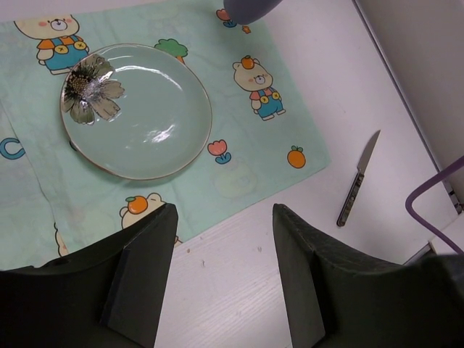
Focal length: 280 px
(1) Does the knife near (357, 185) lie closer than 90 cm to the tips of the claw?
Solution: Yes.
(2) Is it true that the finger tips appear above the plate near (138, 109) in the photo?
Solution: No.
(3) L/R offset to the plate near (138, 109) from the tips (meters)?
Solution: Left by 0.128 m.
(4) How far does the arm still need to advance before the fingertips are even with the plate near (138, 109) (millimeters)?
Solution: Roughly 246 mm.
